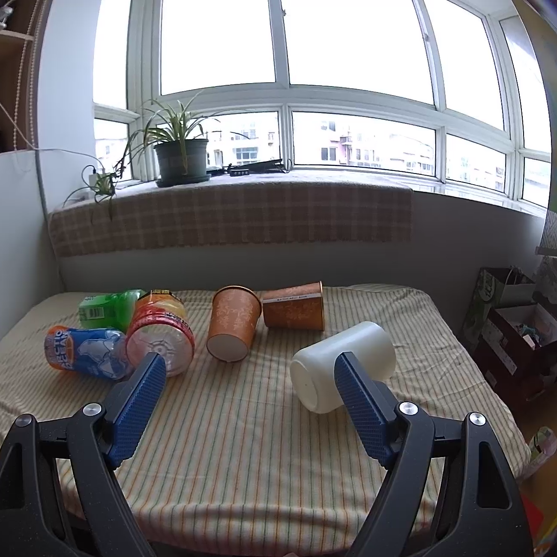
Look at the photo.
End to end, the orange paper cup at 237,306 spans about 10.3 cm.
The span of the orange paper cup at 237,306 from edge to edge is 5.7 cm.
